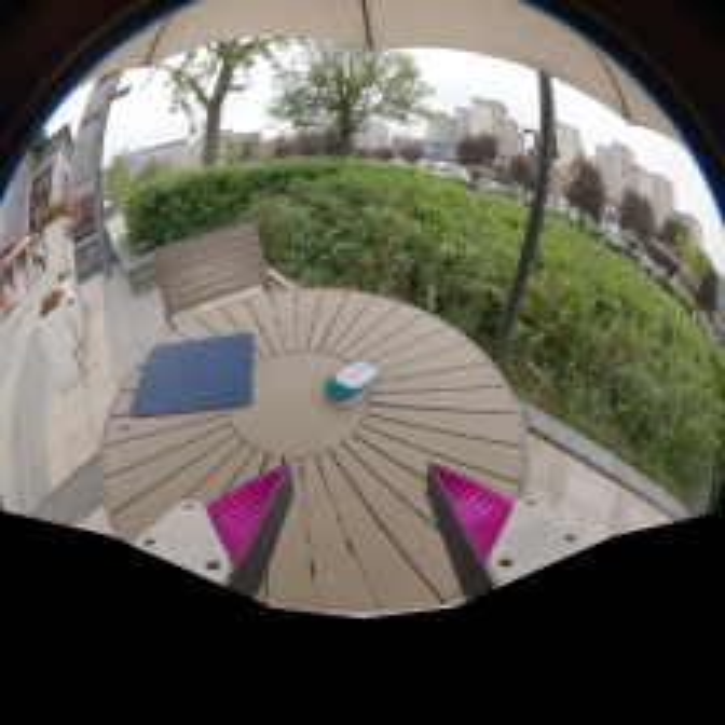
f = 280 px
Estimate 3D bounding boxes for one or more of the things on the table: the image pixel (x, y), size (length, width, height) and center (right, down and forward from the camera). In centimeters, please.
teal and white mouse: [354, 380]; [8.9, 5.6, 3.0]; [-1.9, 3.6, 47.1] cm

